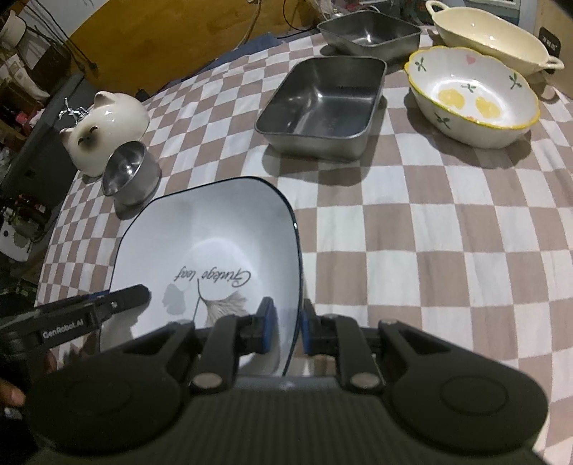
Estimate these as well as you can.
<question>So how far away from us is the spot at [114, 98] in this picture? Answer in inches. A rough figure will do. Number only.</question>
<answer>13</answer>
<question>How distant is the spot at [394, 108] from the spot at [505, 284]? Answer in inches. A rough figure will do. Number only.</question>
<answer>8</answer>
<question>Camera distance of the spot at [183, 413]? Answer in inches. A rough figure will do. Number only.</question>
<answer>2</answer>
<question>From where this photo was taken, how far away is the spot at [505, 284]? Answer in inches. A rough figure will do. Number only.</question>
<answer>6</answer>
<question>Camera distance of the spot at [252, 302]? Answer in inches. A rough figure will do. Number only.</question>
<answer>7</answer>
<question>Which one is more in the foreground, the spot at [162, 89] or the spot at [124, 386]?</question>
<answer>spot at [124, 386]</answer>
